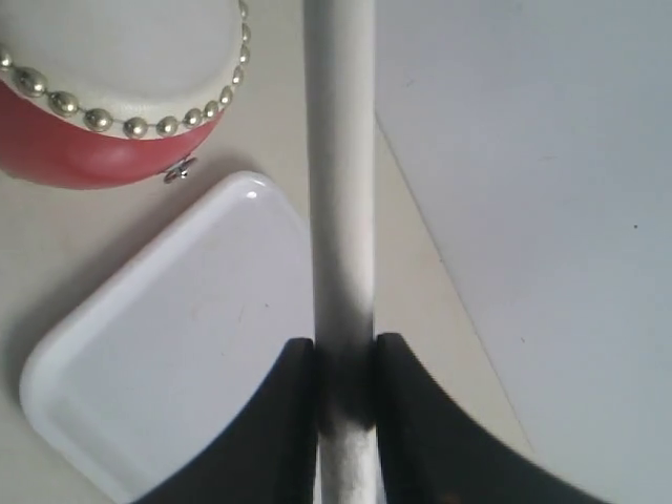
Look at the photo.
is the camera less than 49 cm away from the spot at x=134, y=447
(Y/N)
Y
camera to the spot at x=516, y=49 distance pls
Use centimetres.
35.9
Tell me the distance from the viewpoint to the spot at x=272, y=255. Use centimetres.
35.9
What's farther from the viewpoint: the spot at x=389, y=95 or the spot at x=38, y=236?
spot at x=389, y=95
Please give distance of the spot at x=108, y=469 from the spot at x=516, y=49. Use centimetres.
35.7
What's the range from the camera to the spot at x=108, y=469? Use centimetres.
26.6
